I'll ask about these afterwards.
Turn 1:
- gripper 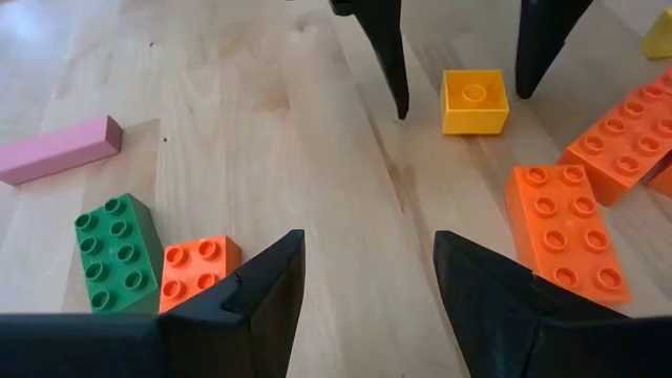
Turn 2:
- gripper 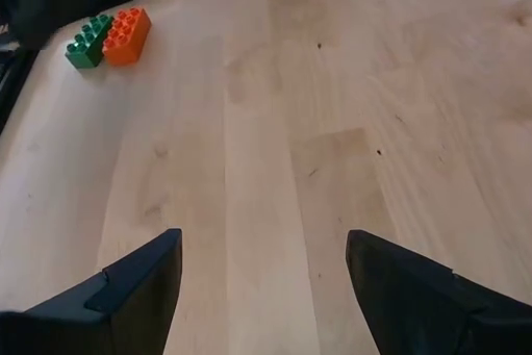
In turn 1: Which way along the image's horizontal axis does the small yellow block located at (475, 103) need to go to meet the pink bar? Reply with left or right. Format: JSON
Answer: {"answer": "left"}
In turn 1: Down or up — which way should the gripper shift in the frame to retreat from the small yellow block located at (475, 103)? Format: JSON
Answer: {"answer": "down"}
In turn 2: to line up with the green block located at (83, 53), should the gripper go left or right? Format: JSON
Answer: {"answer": "left"}
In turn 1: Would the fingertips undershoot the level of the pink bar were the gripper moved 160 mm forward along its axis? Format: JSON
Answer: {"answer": false}
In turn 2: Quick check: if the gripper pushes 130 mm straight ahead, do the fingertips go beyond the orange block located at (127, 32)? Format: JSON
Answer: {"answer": false}
